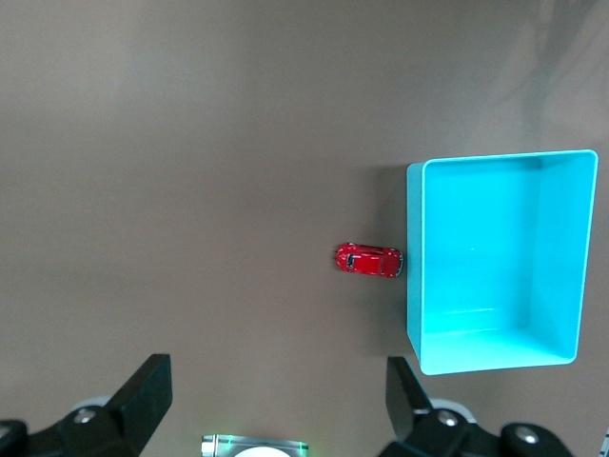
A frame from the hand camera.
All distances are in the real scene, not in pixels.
<question>What distance is there between point <64, 78> and point <349, 89>?</question>
<answer>Around 0.383 meters.</answer>
<question>If I drew a straight line from point <25, 390> to point <444, 127>, how long would it be?</question>
<answer>Around 0.769 meters.</answer>
<question>How far off is point <563, 352> from whoever took this picture?</question>
<answer>Around 0.510 meters.</answer>
<question>I want to know how far point <366, 82> is from the camera.</question>
<answer>Around 0.506 meters.</answer>
